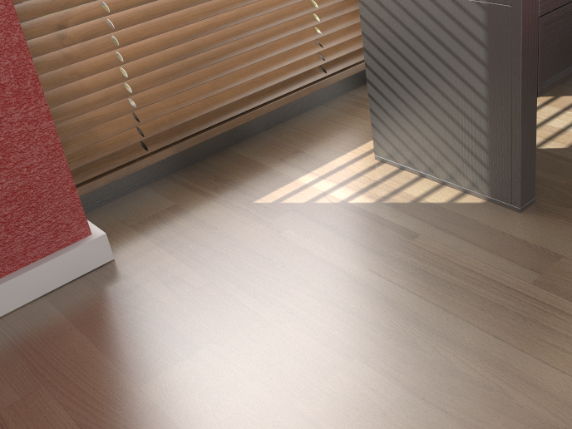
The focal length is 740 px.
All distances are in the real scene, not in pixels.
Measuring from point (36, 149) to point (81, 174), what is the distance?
10.6 inches

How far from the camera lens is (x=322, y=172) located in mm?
1667

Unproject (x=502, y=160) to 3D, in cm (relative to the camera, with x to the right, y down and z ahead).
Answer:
(41, -10, 138)

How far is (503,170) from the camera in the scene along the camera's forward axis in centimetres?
138

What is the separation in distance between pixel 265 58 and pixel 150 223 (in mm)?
503

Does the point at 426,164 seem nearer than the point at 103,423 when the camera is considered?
No

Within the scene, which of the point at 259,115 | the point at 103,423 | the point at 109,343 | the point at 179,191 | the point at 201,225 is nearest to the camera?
the point at 103,423

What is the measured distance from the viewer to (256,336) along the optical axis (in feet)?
3.98

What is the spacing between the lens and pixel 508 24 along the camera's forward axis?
1.23 meters

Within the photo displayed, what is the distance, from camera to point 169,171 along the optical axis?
1772mm

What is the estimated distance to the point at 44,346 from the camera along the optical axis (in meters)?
1.28

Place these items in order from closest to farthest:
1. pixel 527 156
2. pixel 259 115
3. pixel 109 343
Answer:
pixel 109 343, pixel 527 156, pixel 259 115

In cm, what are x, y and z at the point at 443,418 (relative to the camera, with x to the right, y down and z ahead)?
(21, 28, 100)

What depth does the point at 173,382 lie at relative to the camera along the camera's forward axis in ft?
3.77

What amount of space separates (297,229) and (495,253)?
40 cm

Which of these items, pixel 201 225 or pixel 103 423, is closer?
pixel 103 423

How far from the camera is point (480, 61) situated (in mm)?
1314

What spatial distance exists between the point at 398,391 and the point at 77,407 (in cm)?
48

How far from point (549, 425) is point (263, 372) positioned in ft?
1.38

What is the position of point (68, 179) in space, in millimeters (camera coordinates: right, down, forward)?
(-400, -66, 1391)

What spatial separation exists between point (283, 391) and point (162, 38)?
0.87m

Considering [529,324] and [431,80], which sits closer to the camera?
[529,324]

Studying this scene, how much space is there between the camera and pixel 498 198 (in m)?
1.43
